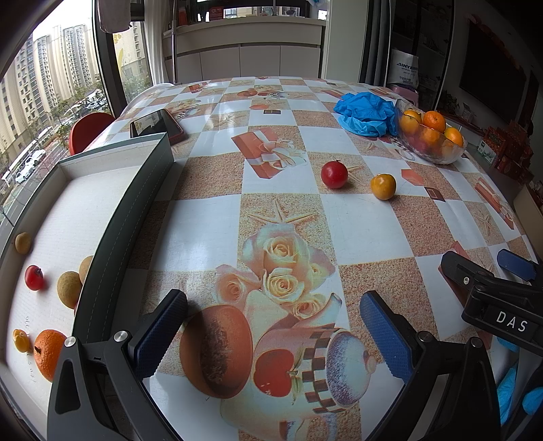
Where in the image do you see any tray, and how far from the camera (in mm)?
(115, 217), 107 millimeters
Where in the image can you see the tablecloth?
(282, 210)
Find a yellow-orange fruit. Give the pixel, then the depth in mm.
(382, 186), 151 millimeters
